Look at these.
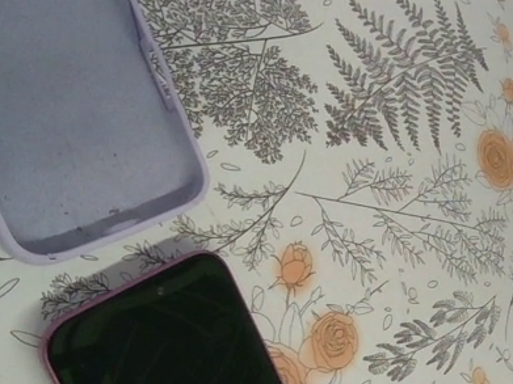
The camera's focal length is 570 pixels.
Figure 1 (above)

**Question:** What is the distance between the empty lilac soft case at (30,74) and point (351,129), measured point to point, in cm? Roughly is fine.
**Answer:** 15 cm.

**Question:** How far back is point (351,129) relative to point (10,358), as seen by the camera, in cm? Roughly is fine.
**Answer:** 9 cm.

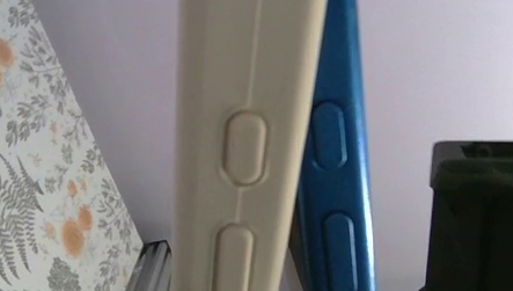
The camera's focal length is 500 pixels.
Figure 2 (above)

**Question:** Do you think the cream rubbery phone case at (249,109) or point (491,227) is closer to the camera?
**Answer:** The cream rubbery phone case at (249,109).

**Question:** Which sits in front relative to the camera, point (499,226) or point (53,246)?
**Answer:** Point (499,226).

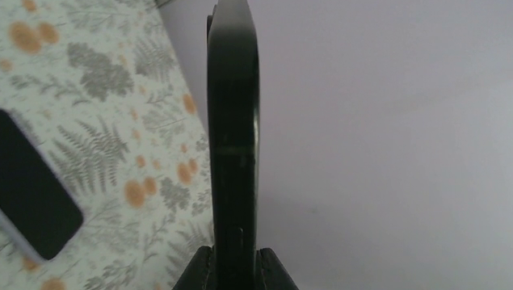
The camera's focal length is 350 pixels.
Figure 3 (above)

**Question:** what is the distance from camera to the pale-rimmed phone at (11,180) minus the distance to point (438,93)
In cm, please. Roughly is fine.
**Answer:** -38 cm.

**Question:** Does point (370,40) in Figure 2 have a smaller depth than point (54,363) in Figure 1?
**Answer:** No.

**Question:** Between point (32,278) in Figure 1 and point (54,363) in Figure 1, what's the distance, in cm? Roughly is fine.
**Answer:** 3 cm.

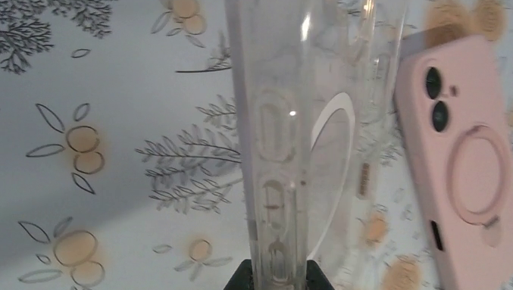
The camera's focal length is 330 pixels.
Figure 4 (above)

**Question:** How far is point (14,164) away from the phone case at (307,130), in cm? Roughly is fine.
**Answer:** 11 cm.

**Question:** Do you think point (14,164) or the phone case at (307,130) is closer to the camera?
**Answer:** Point (14,164).

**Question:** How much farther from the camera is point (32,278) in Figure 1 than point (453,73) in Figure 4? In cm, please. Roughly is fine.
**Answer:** 4 cm.

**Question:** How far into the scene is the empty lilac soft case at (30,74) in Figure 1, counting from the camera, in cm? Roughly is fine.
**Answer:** 22 cm.

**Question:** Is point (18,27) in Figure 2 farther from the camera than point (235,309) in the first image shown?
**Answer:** Yes.

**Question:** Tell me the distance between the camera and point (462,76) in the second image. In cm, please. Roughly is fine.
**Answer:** 66 cm.

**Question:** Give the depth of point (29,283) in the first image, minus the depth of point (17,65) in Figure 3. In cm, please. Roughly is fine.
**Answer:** -16 cm.

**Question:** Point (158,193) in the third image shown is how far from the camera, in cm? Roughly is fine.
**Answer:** 53 cm.

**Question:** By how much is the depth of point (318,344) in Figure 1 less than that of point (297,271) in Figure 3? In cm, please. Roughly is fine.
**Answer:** 57 cm.

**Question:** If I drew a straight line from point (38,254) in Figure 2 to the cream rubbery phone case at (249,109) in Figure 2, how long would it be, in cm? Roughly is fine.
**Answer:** 47 cm.

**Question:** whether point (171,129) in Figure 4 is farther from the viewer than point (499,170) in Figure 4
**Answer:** No.

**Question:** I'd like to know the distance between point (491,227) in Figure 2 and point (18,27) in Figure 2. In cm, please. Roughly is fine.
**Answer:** 50 cm.

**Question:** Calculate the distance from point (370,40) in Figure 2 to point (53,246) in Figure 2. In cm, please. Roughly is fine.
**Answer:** 45 cm.

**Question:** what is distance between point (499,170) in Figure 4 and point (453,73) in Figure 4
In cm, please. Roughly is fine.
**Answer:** 7 cm.

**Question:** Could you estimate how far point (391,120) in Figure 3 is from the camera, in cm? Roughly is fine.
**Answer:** 72 cm.

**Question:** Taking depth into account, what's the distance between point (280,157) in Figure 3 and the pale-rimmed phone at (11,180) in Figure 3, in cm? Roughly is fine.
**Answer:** 55 cm.

